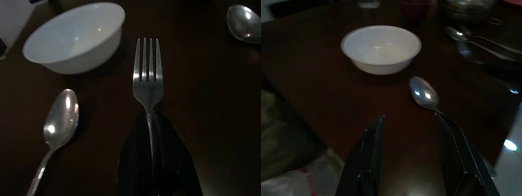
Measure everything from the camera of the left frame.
[request] I'm trying to tell which is farther from the camera, the point at (171, 107) or the fork located at (148, 91).
[reply] The point at (171, 107), by depth.
[request] I'm trying to tell which is farther from the camera, the point at (222, 135) or the point at (152, 168).
[reply] The point at (222, 135), by depth.
[request] I'm trying to tell which is farther from the camera, the point at (83, 77) or the point at (228, 161).
[reply] The point at (83, 77), by depth.
